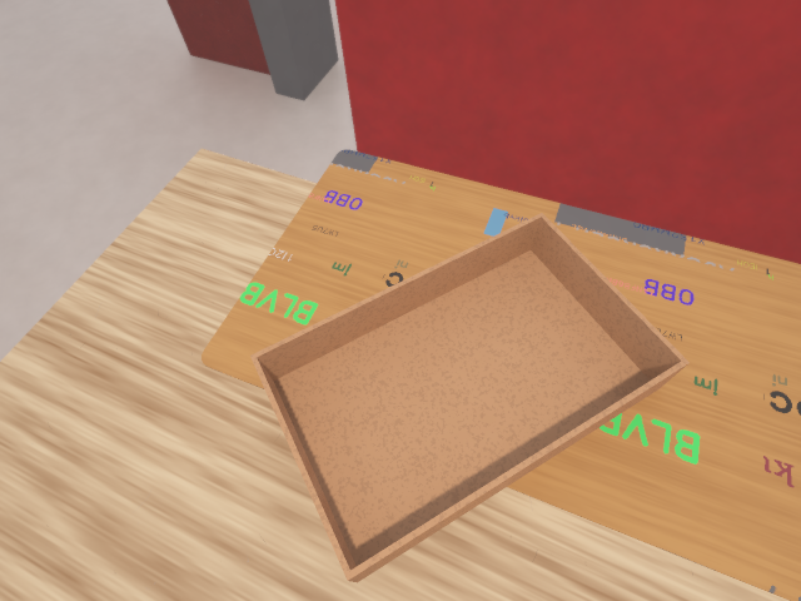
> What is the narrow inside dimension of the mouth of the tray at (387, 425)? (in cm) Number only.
15.7
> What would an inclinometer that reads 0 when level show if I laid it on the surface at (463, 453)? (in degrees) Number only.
0
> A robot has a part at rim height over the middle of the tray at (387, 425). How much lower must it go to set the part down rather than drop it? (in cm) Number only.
4.6
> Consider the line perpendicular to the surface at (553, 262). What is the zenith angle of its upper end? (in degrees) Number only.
90
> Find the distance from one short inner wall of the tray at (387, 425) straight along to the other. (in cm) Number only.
26.1
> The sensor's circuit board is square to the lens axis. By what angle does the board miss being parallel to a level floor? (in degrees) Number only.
32
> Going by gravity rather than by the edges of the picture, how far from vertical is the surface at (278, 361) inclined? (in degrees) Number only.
0
